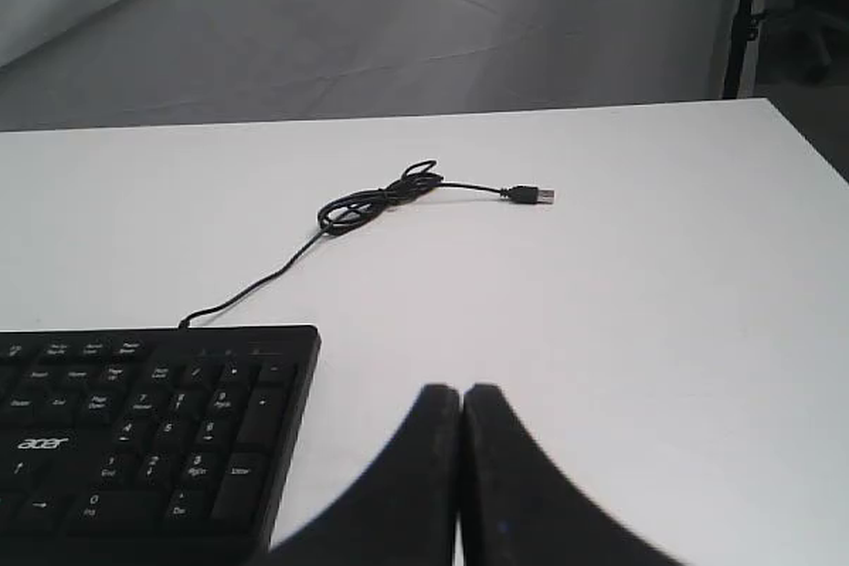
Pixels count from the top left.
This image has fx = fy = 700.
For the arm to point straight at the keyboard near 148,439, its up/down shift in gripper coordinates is 3.7 inches down.
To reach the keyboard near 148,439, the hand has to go left.
